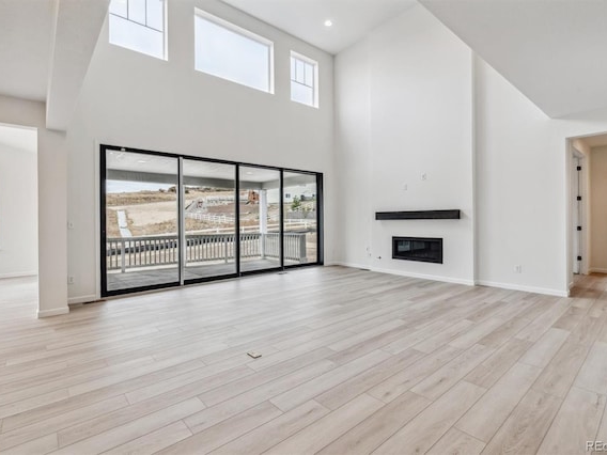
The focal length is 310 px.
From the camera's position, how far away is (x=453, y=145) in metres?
5.52

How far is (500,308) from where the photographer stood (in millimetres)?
3935

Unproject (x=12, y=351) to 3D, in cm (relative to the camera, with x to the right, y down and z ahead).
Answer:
(-259, 111, 289)

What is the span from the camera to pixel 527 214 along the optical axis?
4.83m

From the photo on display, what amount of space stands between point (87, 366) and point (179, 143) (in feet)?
12.6

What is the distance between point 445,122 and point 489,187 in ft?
4.69

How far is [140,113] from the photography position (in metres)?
5.04

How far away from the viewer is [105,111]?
4.75 m

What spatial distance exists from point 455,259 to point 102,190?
5896mm

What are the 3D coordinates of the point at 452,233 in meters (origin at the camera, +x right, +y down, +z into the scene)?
(2.70, 0.11, 5.58)

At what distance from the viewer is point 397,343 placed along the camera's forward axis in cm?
287

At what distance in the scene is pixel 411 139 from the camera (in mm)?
6129

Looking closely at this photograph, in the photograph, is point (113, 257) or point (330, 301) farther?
point (113, 257)

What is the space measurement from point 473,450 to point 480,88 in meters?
5.55

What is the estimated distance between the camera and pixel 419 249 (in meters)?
6.09

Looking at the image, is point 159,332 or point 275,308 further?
point 275,308

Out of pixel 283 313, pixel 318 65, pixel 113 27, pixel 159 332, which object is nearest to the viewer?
pixel 159 332

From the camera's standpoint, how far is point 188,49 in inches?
218

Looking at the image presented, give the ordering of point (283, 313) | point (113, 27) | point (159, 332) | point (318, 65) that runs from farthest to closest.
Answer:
point (318, 65) → point (113, 27) → point (283, 313) → point (159, 332)

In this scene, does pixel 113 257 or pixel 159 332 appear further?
pixel 113 257

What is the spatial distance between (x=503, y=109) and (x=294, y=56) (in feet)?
15.1

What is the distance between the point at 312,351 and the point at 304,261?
4.89 m

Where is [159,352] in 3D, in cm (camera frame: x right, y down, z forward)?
(-125, 110, 278)
